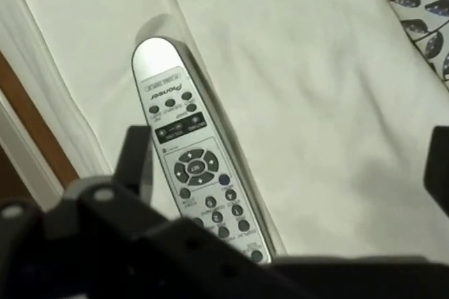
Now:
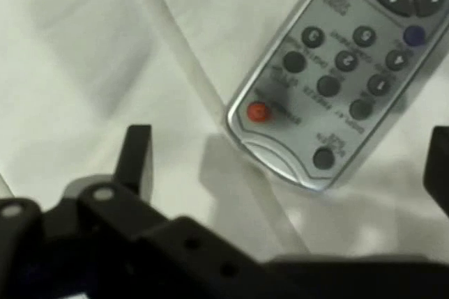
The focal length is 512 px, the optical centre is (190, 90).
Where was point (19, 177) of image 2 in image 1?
[76, 86]
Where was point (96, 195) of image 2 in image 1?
on the gripper
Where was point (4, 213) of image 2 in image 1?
on the gripper
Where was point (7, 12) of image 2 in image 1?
out of view
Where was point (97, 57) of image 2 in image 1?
[131, 21]
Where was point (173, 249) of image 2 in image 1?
on the gripper
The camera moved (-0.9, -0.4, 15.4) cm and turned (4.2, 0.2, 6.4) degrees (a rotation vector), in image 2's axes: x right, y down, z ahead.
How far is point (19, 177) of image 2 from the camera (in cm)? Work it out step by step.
Same point in image 1: (76, 86)
Lens distortion: small
With the camera's turn undone = (76, 86) rotated by (-4.2, -0.2, -6.4) degrees = (76, 136)
Parallax in x = 76 - 19 = 57 px
Pixels from centre = 76 - 190 = -114 px
Depth = (focal length × move right - pixels from centre × move ahead) / parallax = (512 × (-0.9) - (-114) × 15.4) / 57 = (-460.8 - (-1755.6)) / 57 = 1294.8 / 57 = 22.7 cm
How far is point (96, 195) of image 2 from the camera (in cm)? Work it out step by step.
Same point in image 1: it moves with the camera, so can't triangulate
Depth ≈ 11.4 cm
